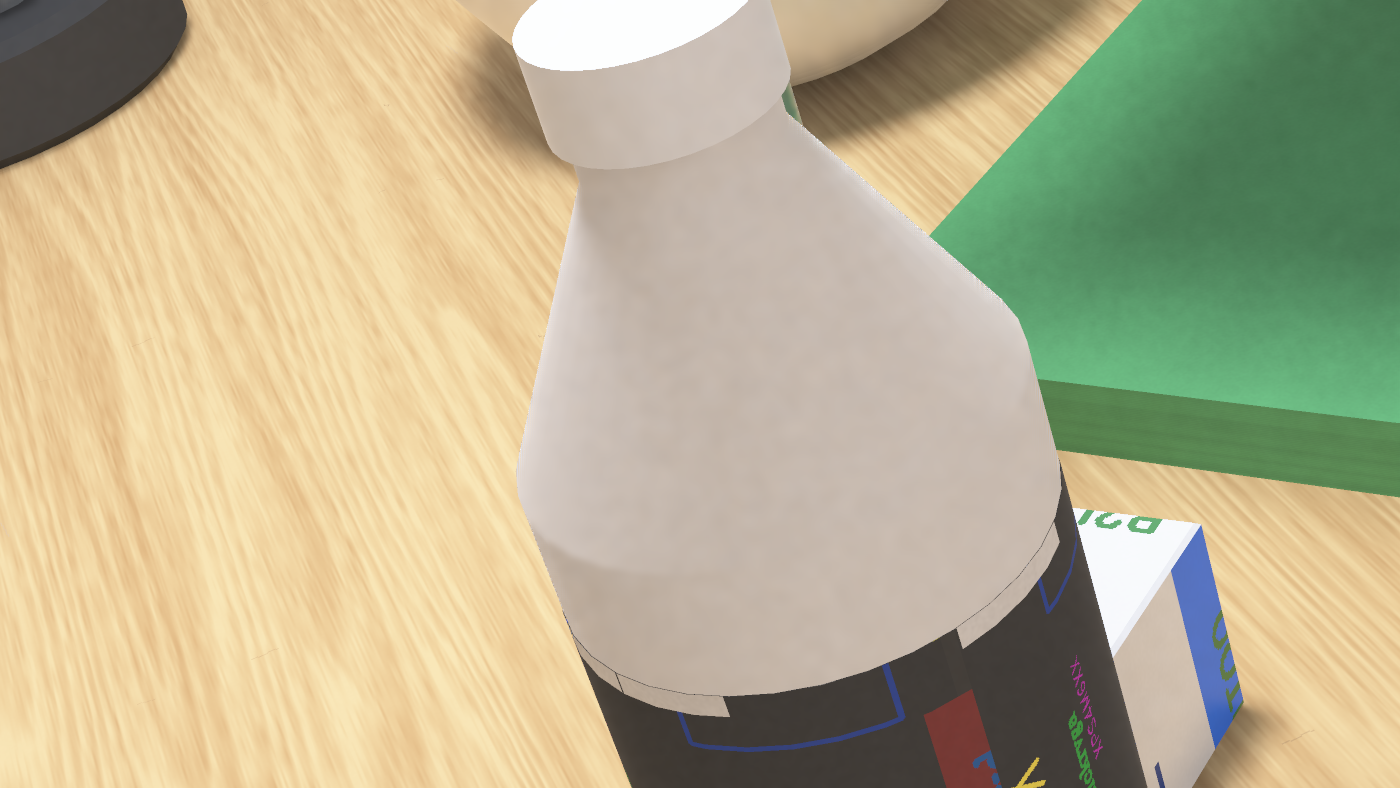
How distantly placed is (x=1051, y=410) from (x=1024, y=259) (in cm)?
4.7

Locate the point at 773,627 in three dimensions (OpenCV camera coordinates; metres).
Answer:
(0.009, 0.028, 0.345)

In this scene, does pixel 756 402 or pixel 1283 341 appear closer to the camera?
pixel 756 402

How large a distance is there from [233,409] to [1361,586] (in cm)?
28.3

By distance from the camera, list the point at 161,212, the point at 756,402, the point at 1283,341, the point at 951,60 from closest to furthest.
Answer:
the point at 756,402
the point at 1283,341
the point at 951,60
the point at 161,212

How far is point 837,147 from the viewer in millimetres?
705

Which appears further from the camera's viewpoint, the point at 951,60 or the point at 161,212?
the point at 161,212

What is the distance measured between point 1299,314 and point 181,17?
42.7 cm

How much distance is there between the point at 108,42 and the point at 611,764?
0.38 meters

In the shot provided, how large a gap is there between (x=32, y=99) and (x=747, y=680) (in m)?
0.53

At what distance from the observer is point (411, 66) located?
2.677 ft

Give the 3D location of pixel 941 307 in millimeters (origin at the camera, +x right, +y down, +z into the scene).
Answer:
(29, -10, 350)

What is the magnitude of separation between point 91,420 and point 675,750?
1.198ft

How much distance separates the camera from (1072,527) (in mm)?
371

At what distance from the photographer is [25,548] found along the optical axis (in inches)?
25.86

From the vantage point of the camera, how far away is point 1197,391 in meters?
0.55

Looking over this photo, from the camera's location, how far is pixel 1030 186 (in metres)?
0.63

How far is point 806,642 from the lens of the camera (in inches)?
13.61

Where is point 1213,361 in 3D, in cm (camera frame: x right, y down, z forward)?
(9.7, -0.6, 55.4)

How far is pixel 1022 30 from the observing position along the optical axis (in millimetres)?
728

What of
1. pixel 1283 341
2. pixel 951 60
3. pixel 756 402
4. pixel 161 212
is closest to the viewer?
pixel 756 402

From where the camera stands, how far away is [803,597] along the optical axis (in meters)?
0.34

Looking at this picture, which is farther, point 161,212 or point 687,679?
point 161,212
